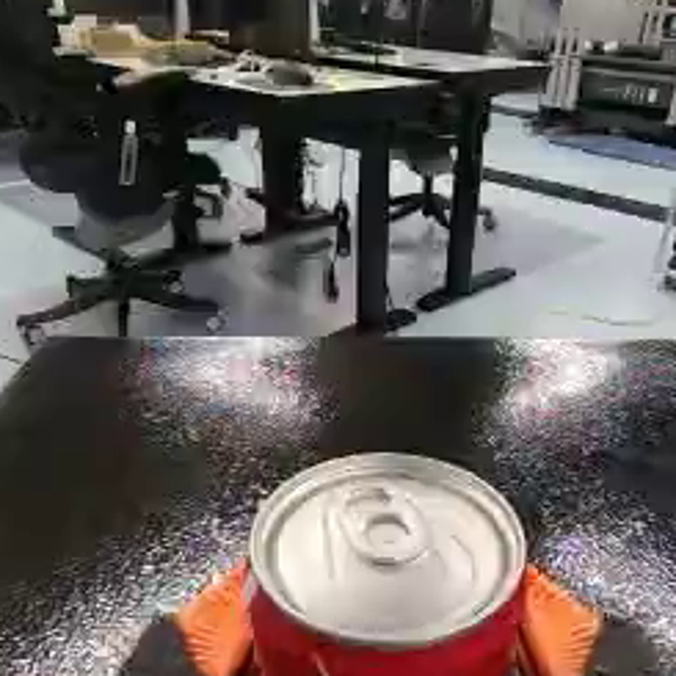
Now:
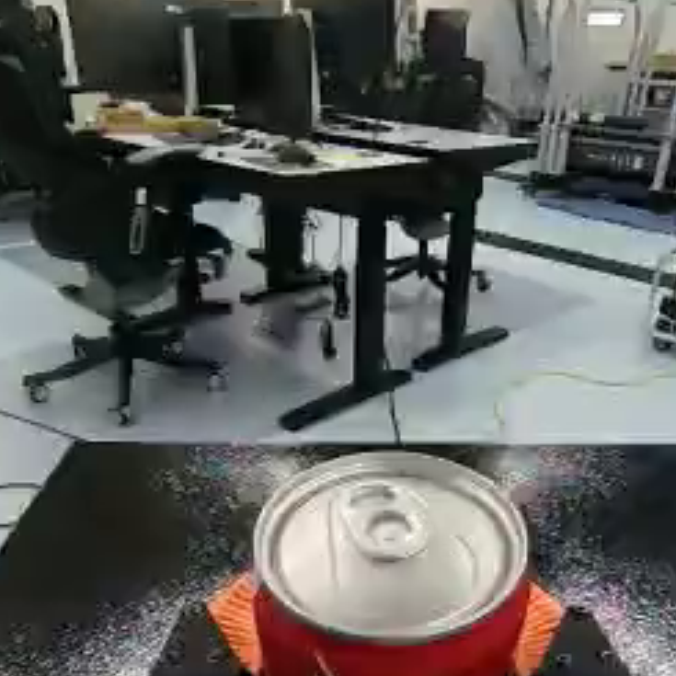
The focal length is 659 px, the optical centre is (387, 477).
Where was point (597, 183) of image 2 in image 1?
[609, 118]
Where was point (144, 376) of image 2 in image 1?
[141, 317]
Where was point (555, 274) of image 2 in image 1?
[565, 213]
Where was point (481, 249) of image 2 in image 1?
[488, 188]
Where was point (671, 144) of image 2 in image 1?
out of view
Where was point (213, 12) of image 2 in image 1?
out of view
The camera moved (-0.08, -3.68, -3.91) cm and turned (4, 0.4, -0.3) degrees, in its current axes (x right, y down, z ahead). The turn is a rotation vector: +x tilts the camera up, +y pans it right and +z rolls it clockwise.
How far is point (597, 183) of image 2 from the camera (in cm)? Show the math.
Match in image 1: (609, 118)
Lens distortion: small
Without the rotation = (609, 118) rotated by (-4, -0.4, 0.3) degrees = (598, 177)
Disparity in y = 177 − 183 = -6 px, too small to triangulate
Estimated depth ≈ 560.3 cm
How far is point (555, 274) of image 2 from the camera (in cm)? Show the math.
Match in image 1: (565, 213)
Lens distortion: small
Without the rotation = (565, 213) rotated by (-4, -0.4, 0.3) degrees = (557, 266)
Disparity in y = 266 − 274 = -8 px, too small to triangulate
Estimated depth ≈ 383.7 cm
